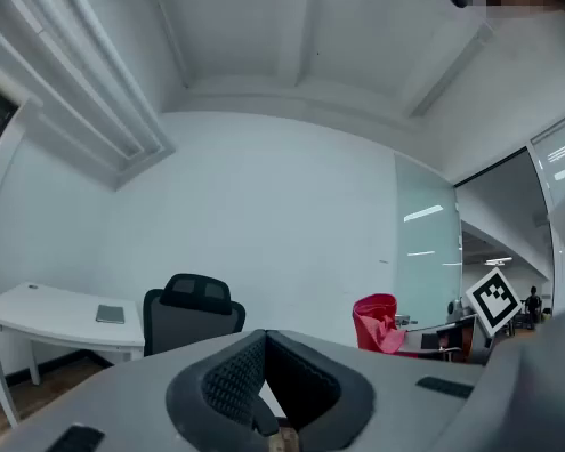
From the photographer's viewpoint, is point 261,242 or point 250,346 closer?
point 250,346

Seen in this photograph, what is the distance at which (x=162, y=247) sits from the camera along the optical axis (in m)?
1.072

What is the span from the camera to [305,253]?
118.2cm

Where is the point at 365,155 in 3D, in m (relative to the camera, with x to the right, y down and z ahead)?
(0.768, -0.653, 1.500)

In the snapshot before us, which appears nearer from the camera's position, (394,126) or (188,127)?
(188,127)

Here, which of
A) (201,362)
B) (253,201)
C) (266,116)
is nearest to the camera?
(201,362)

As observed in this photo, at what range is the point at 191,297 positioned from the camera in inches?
28.72

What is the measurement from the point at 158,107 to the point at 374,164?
219.9 centimetres

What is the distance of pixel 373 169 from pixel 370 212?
1.435 feet

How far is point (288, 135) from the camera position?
57.38 inches

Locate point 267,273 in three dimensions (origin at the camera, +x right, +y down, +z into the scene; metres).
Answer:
(-0.097, 0.317, 1.115)

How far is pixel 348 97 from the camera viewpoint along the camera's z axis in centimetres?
172.6

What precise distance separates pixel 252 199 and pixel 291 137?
682 millimetres

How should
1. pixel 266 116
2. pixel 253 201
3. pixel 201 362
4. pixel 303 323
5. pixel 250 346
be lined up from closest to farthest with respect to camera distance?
pixel 201 362, pixel 250 346, pixel 303 323, pixel 253 201, pixel 266 116

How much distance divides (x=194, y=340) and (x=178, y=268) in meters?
0.551

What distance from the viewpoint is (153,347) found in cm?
56.0

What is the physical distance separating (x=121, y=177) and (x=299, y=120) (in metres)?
1.732

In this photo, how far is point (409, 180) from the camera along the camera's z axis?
58.78 inches

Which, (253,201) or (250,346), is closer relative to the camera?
(250,346)

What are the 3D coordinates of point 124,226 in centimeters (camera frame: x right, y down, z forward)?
(-126.3, -3.0, 107.0)

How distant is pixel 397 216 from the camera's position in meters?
1.362

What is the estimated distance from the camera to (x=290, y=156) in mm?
1392

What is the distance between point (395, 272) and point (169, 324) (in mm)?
1565
